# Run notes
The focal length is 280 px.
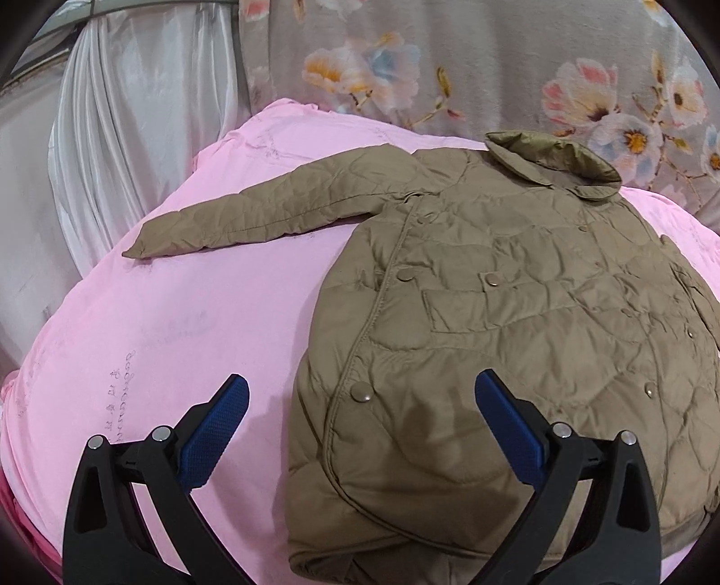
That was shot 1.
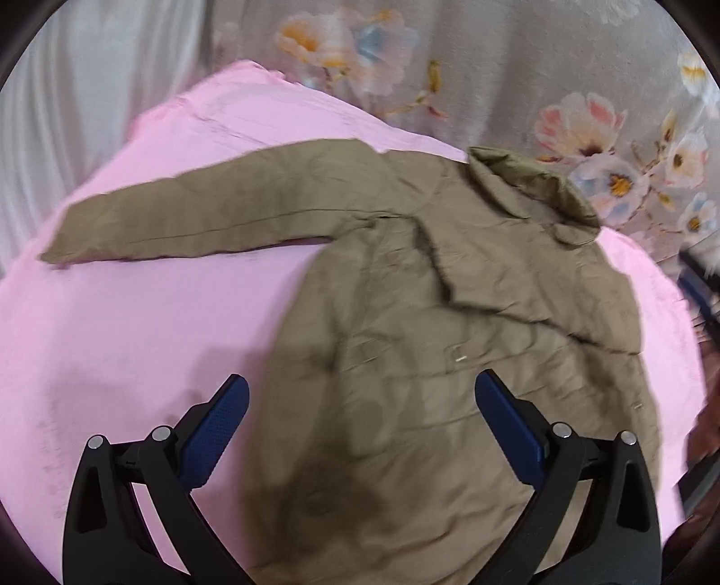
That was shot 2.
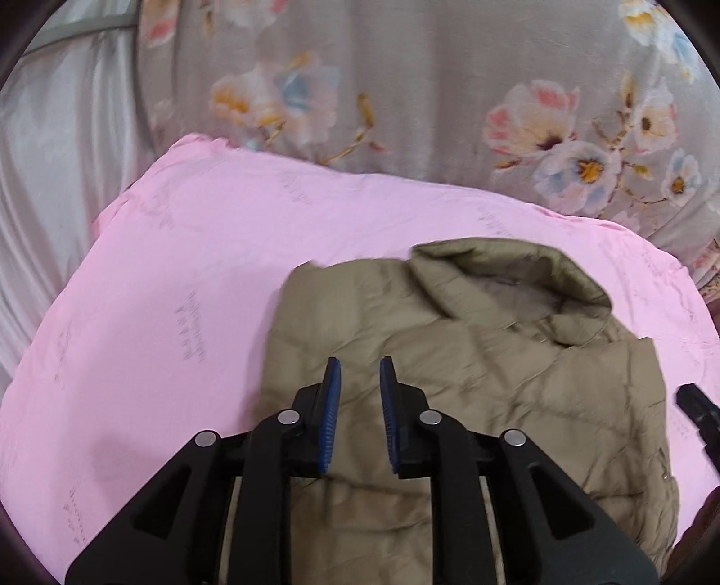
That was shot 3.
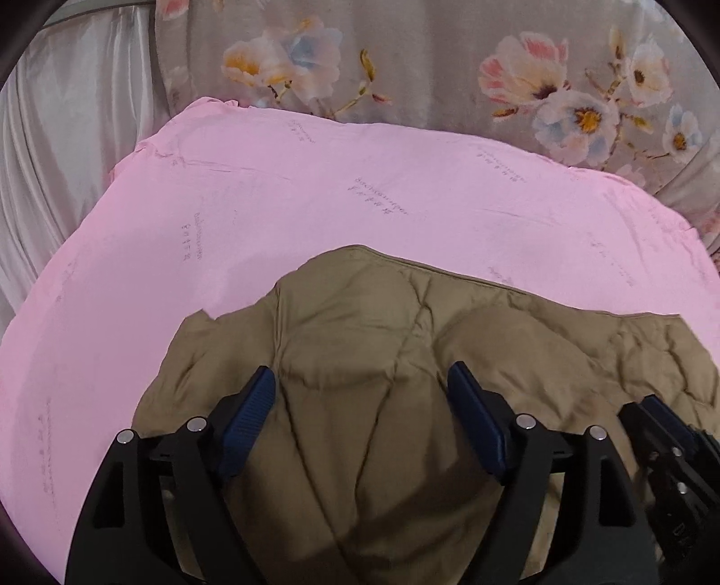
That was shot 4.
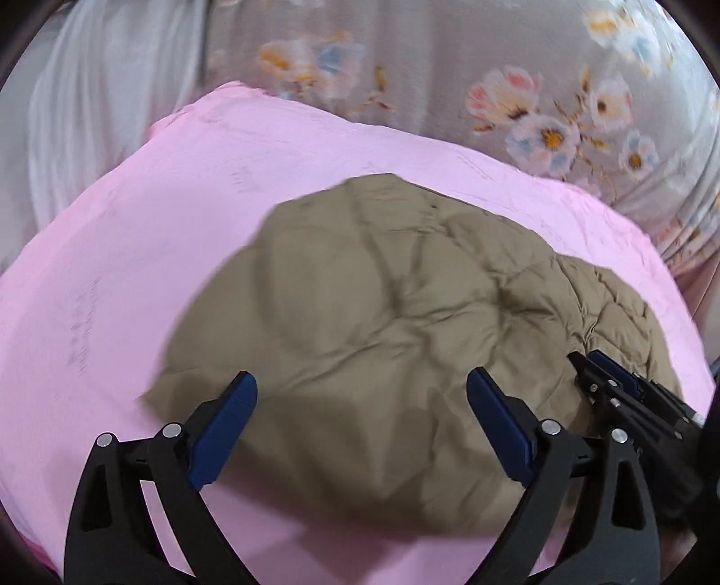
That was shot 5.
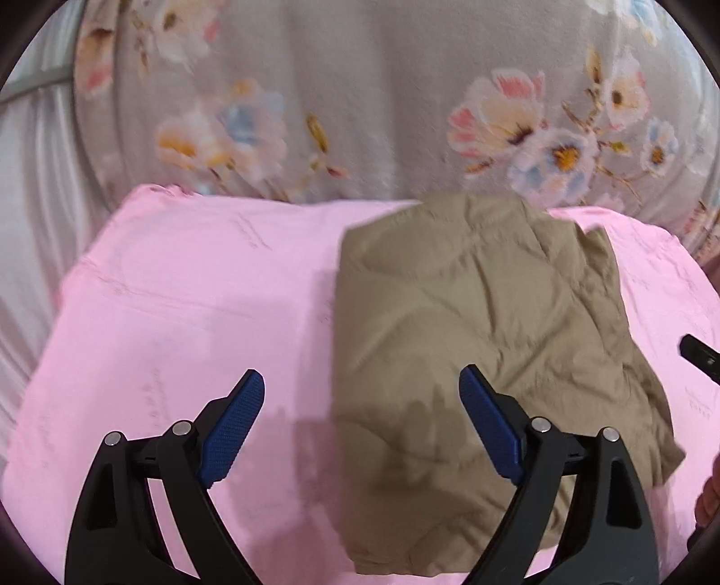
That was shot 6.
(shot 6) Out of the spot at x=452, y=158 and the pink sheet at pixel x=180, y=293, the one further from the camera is the spot at x=452, y=158.
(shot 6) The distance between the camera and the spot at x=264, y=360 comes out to 0.262 m.
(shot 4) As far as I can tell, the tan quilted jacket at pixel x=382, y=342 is 0.134 m from the camera.
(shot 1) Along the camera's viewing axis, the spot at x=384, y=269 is 0.222 m out.
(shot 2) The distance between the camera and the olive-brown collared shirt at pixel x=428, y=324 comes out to 0.207 m.
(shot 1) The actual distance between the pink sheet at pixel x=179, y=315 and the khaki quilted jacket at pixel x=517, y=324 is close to 0.298 m.
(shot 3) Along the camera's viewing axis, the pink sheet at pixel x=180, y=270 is 0.310 m out.
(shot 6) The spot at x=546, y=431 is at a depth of 0.061 m.
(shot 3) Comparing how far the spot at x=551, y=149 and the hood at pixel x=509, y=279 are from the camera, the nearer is the hood at pixel x=509, y=279.
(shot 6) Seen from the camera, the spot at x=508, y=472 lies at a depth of 0.061 m.
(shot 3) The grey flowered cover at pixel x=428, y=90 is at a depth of 0.365 m.
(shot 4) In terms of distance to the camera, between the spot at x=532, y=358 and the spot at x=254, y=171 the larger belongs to the spot at x=254, y=171.
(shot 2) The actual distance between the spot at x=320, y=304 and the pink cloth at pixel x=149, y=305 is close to 0.154 m.
